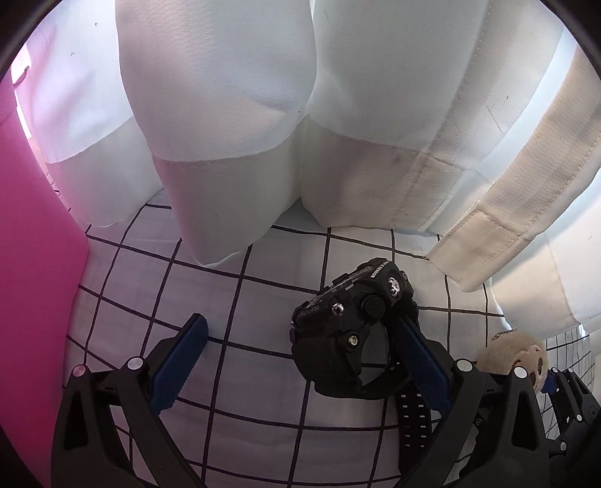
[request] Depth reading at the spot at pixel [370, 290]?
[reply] About 7.9 cm
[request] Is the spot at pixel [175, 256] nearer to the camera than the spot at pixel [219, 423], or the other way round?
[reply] The spot at pixel [219, 423]
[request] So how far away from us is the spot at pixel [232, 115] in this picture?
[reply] About 6.7 cm
